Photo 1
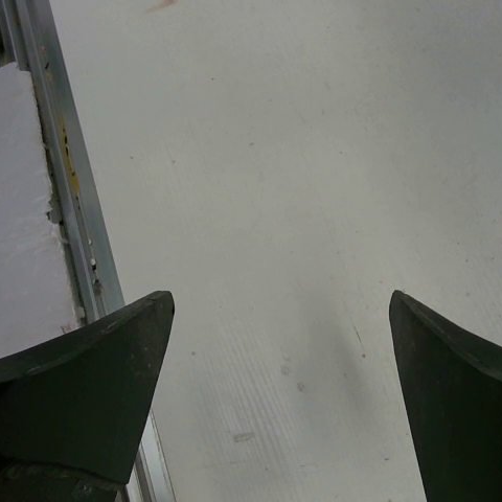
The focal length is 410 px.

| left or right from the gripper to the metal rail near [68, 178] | left |
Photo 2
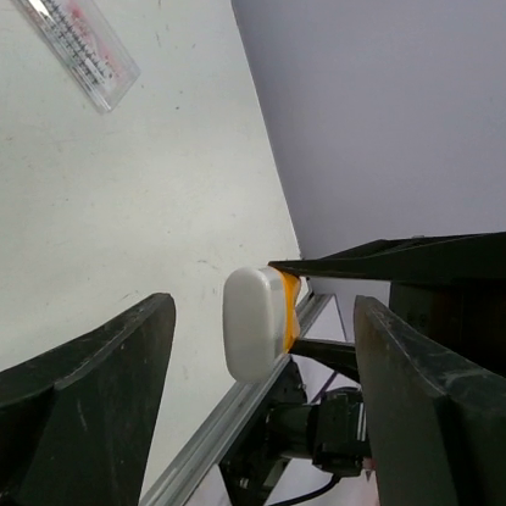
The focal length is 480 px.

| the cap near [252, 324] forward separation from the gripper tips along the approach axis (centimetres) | 1.1 |
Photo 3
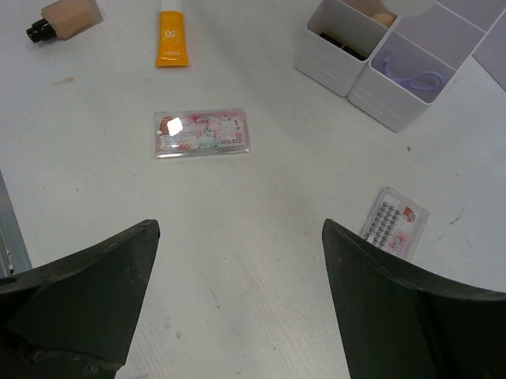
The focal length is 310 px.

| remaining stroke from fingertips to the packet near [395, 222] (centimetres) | 13.6 |
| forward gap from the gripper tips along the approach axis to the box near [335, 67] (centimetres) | 31.0 |
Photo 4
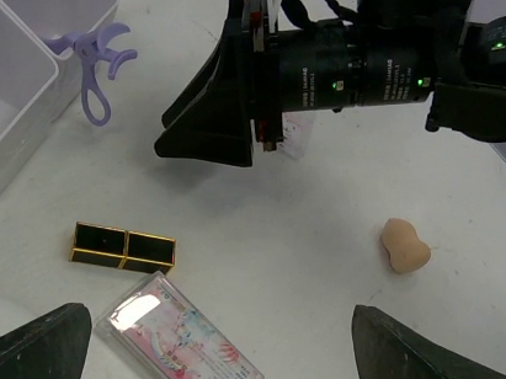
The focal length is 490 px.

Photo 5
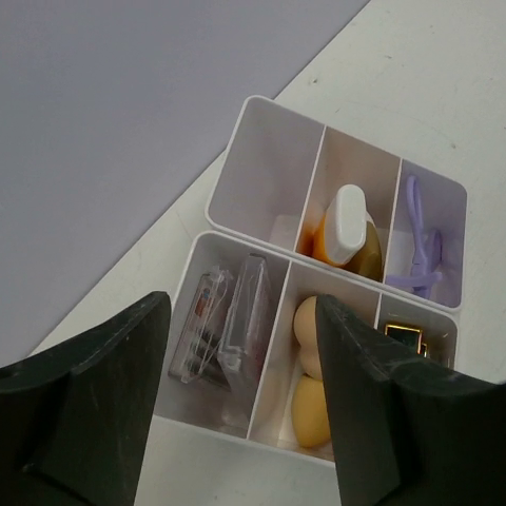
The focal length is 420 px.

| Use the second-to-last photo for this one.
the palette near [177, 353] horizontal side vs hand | left |
